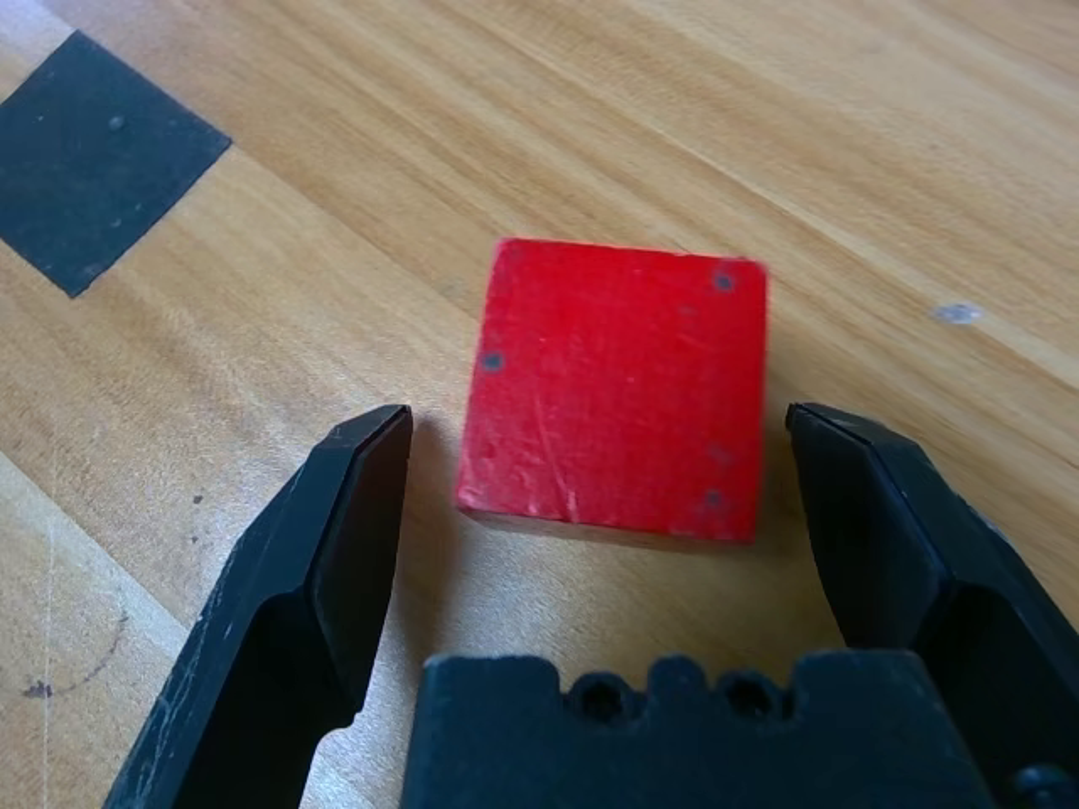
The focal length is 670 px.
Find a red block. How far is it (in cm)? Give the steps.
Position in the image: (616, 386)
Edge pixels: (473, 369), (764, 403)
Size in the image = √((764 − 473)² + (403 − 369)²) = 293 px
Actual size ≈ 4.5 cm
Depth = focal length × actual size ÷ size in the image = 670 × 4.5 ÷ 293 = 10.3 cm
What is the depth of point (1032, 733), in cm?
7.2
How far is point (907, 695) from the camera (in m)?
0.06
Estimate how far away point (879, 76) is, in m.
0.16
